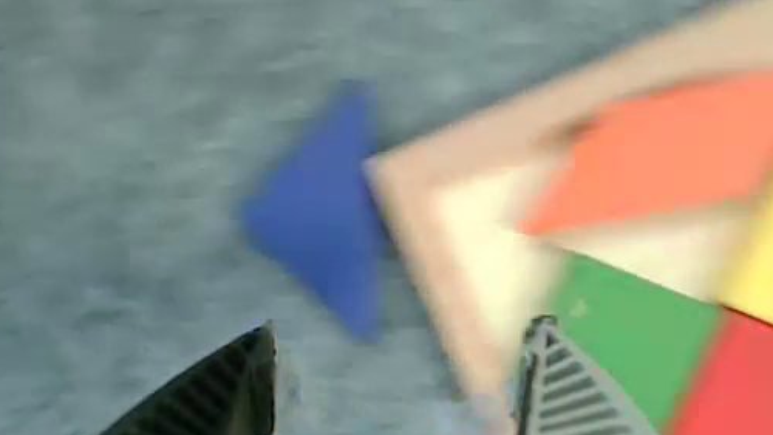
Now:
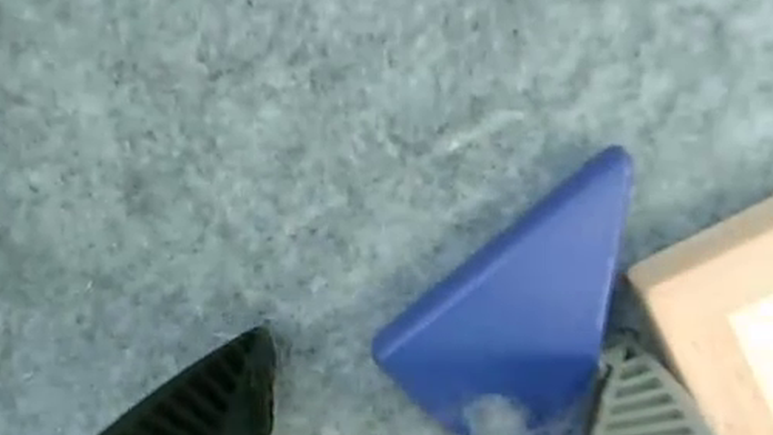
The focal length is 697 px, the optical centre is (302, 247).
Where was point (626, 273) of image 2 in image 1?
[379, 155]
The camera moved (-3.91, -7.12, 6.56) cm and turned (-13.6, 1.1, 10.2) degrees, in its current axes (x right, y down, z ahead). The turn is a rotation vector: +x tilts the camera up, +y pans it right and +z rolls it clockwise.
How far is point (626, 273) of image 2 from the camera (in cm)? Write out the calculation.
Same point in image 1: (379, 155)
Lens distortion: small
Without the rotation = (379, 155) rotated by (13.6, -1.1, -10.2) degrees = (336, -33)
Disparity in y = -33 − 273 = -306 px
Pixels from centre = -33 − 247 = -280 px
Depth = (focal length × move down − pixels from centre × move ahead) ÷ disparity = (697 × (-7.12) − (-280) × 6.56) ÷ (-306) = (-4962.64 − (-1836.8)) ÷ (-306) = -3125.84 ÷ (-306) = 10.2 cm
